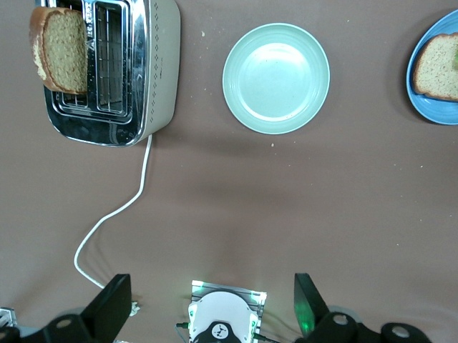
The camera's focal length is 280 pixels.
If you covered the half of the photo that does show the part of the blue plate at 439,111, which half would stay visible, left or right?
left
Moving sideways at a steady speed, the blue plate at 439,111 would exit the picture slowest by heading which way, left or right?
left
